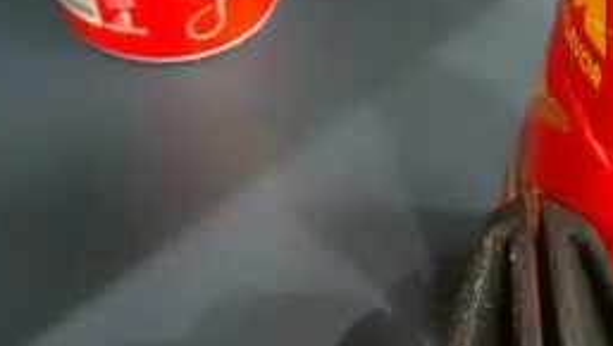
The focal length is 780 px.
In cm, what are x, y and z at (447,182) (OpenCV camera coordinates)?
(4.0, 0.2, 21.9)

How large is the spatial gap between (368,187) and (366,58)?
0.05m

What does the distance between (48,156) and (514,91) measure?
0.13 metres

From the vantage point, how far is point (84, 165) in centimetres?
22.6

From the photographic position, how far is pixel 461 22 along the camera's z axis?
0.26 m

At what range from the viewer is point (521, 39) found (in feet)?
0.83

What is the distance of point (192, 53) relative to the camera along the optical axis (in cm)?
24.5

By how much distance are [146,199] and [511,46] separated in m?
0.12

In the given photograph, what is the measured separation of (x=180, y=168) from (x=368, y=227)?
0.179ft

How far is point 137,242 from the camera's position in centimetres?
21.1

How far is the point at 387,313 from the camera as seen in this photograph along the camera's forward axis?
7.66 inches

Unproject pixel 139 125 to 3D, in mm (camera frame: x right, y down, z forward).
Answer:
(-45, -13, 235)

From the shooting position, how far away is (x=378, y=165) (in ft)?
0.73

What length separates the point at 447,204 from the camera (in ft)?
0.70

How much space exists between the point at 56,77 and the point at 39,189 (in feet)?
0.13

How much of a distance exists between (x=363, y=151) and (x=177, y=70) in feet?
0.20

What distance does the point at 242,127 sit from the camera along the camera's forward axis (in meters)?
0.23

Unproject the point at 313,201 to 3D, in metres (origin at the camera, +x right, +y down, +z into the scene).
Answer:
(0.003, 0.008, 0.216)
